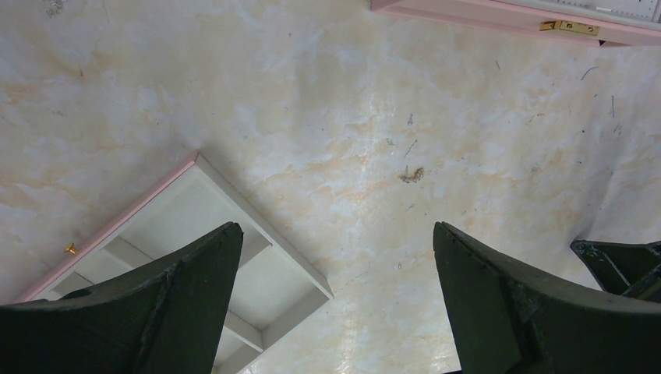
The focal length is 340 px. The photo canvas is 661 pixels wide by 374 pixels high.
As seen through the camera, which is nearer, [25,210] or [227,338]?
[25,210]

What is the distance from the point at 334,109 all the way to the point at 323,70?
3.1 centimetres

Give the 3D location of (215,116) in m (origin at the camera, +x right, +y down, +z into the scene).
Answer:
(-0.088, -0.051, 0.245)

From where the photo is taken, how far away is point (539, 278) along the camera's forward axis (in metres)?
0.086

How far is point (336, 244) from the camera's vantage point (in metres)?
0.309

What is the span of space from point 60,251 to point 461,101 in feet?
1.116

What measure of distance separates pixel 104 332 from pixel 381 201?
0.259 metres

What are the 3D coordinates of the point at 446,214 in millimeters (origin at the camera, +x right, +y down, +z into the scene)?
(108, 27, 330)

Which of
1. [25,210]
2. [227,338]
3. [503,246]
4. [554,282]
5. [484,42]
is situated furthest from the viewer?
[503,246]

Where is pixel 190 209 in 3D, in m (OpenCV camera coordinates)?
(-0.113, 0.018, 0.260)

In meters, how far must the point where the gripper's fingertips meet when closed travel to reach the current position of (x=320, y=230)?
0.152

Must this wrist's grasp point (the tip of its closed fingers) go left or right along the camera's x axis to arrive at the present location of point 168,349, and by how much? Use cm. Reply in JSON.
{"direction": "left", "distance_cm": 4.3}

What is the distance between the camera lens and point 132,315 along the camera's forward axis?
70mm

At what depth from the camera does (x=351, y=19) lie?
246 mm

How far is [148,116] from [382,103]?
17.5 centimetres

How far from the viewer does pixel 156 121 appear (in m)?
0.235

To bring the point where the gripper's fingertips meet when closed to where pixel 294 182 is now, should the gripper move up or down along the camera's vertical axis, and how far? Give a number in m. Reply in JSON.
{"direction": "up", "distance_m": 0.023}

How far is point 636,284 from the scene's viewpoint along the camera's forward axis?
31.6 cm

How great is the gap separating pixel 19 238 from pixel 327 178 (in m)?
0.228

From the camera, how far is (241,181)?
266mm

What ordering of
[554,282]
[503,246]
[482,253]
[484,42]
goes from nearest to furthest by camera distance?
[554,282] < [482,253] < [484,42] < [503,246]

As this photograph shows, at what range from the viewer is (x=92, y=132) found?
22.7 cm

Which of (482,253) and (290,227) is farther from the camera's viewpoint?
(290,227)

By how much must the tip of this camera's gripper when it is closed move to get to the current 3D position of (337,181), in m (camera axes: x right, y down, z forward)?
(0.001, -0.024, 0.139)

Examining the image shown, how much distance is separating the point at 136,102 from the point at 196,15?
7.1 centimetres

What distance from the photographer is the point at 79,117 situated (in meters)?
0.222

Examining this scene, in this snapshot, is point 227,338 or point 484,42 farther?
point 227,338
